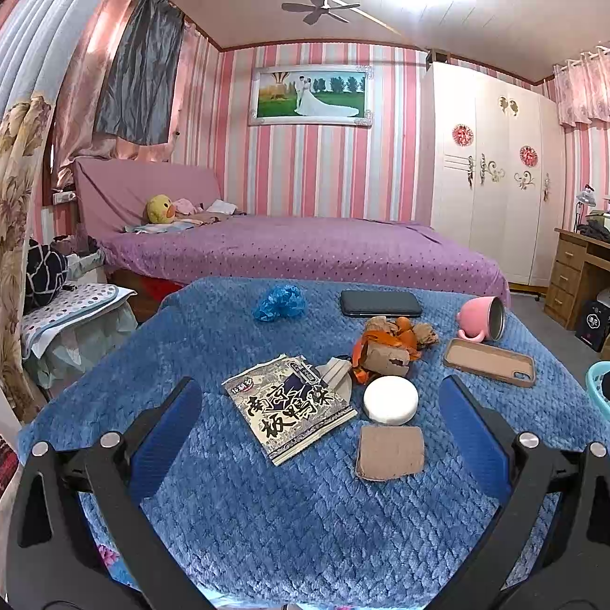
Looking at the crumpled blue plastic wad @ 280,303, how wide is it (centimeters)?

It's about 5.7 cm across.

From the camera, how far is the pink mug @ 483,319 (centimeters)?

42.3 cm, roughly.

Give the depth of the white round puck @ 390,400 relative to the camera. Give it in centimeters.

Looks like 28.9 cm.

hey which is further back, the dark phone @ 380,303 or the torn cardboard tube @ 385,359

The dark phone, it's more distant.

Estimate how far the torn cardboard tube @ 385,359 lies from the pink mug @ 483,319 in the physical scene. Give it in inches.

Around 8.5 in, point to point.

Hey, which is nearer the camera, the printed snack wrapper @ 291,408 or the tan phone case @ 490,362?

The printed snack wrapper, it seems.

